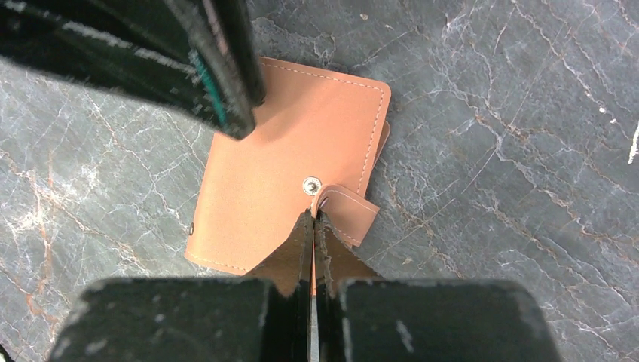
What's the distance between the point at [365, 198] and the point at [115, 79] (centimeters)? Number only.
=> 11.5
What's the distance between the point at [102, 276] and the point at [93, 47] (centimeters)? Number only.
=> 14.9
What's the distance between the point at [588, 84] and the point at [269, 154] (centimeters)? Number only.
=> 14.6
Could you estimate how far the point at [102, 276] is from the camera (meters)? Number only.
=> 0.193
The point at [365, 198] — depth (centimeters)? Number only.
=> 16.4
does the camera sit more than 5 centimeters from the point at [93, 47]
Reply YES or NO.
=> YES
